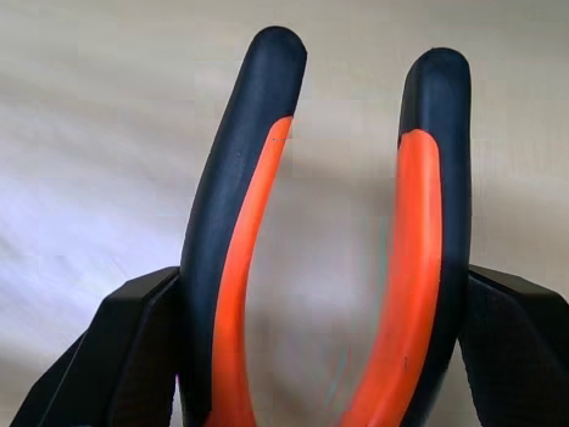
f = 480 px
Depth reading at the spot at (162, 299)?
3.1 in
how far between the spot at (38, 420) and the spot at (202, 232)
1.5 in
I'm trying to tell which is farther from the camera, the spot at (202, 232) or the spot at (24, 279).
The spot at (24, 279)
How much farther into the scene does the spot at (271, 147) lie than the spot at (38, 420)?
1.1 in
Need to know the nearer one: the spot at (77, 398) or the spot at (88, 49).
The spot at (77, 398)
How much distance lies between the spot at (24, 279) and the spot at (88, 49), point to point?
3.3 in
